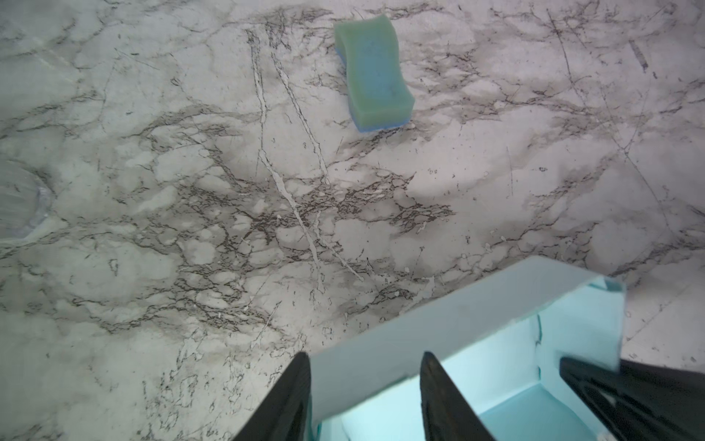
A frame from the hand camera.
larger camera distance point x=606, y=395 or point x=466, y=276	Point x=466, y=276
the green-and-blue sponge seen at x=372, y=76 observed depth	25.2 centimeters
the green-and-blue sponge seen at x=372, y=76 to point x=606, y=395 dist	28.8 centimeters
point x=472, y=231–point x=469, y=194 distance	3.8 centimeters
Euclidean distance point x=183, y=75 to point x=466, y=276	37.4 centimeters
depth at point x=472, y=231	25.3 centimeters
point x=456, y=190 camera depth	26.2 centimeters
